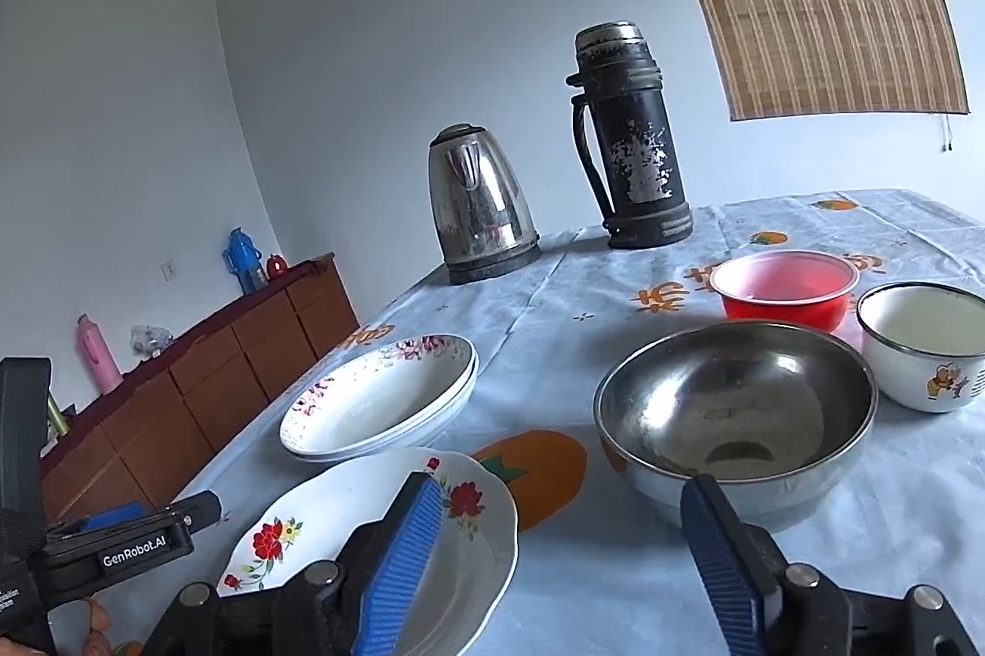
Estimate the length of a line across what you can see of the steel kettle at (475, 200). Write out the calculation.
Real span ≈ 14.4 cm
Endpoints: (432, 212), (519, 188)
Span in the image = √((519 − 432)² + (212 − 188)²) = 90 px
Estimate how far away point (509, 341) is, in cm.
45.9
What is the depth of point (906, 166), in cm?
143.8
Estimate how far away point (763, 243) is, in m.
0.543
